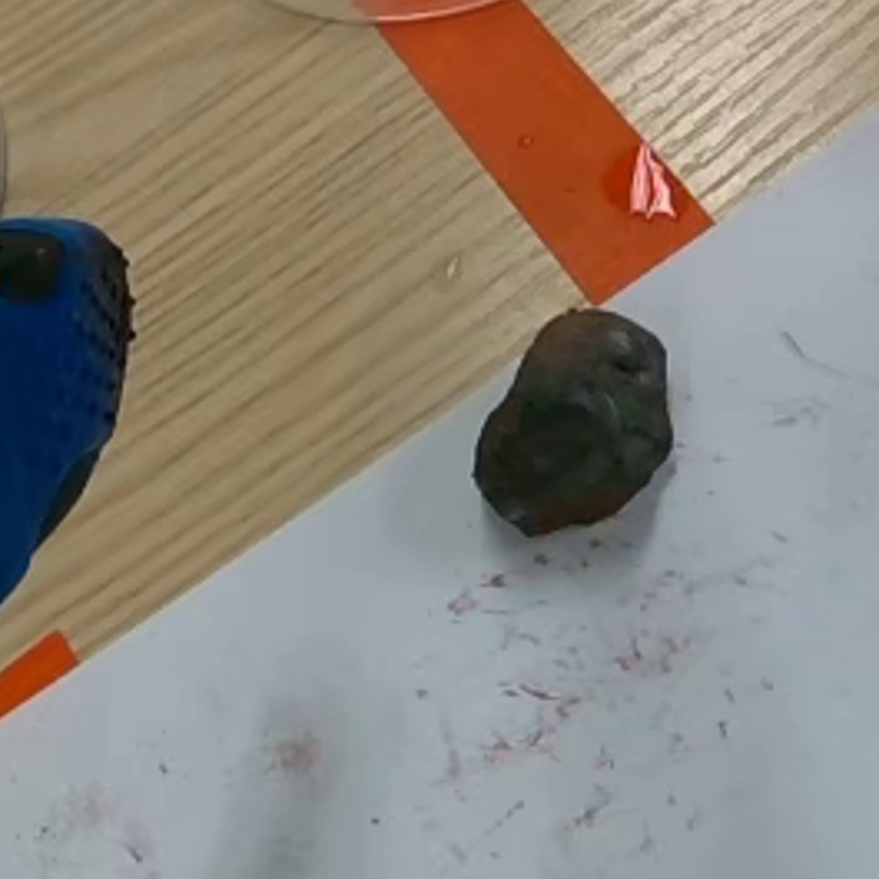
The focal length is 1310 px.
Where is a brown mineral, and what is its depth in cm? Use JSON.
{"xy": [572, 419], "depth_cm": 14.7}
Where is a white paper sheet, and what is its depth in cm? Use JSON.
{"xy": [747, 854], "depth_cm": 14.5}
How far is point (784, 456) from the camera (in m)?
0.161
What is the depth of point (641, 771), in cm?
15.0
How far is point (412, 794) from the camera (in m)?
0.154
